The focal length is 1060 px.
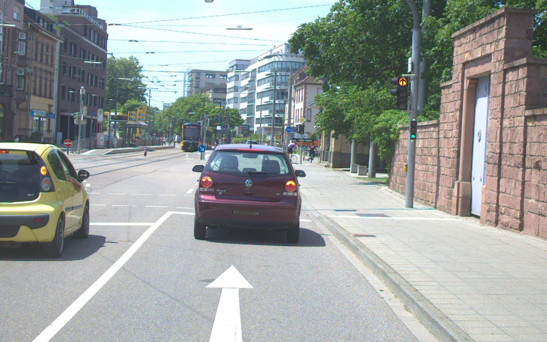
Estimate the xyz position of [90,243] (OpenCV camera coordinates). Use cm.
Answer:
(-258, 101, 1493)

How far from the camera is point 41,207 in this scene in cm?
1310

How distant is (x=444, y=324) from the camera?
28.2 ft

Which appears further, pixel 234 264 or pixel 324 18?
pixel 324 18

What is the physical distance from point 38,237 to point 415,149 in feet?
62.2

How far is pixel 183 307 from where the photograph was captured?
32.3 ft

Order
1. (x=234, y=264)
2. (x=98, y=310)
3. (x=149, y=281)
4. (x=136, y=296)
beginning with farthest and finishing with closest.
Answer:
(x=234, y=264) → (x=149, y=281) → (x=136, y=296) → (x=98, y=310)

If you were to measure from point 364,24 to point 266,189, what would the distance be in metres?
19.5

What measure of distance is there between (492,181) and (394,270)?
9.89 m

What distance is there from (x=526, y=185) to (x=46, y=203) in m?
8.31

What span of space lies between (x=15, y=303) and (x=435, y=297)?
389 centimetres

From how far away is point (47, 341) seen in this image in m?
8.11

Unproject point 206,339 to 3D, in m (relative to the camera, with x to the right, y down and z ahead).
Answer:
(-0.52, 1.30, 8.21)

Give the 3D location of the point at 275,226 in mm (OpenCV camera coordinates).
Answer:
(32, 819, 15710)

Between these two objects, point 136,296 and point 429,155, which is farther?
point 429,155

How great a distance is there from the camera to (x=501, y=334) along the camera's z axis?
800 centimetres

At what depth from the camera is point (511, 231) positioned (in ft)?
59.2

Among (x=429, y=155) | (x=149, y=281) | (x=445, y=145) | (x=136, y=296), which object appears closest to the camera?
(x=136, y=296)

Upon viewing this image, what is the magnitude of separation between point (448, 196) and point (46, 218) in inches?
535

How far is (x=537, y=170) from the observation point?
56.0ft

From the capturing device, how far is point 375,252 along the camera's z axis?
548 inches

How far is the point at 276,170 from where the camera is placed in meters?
15.9

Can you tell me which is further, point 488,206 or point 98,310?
point 488,206
